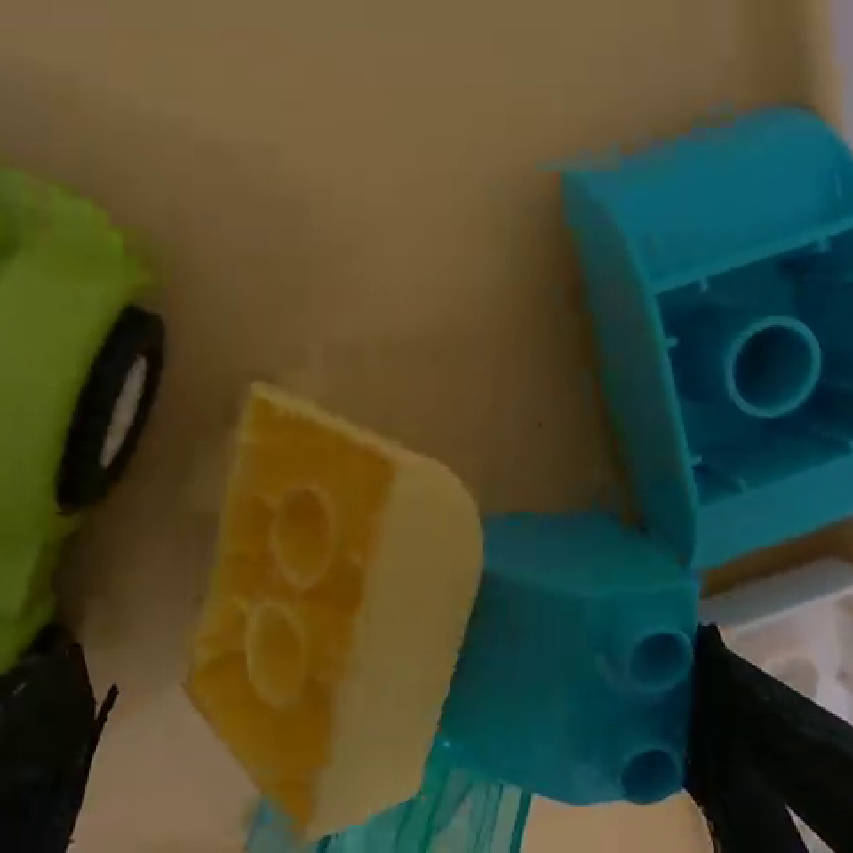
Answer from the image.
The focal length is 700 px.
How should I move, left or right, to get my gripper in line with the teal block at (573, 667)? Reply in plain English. For alignment with the teal block at (573, 667), the direction of travel is right.
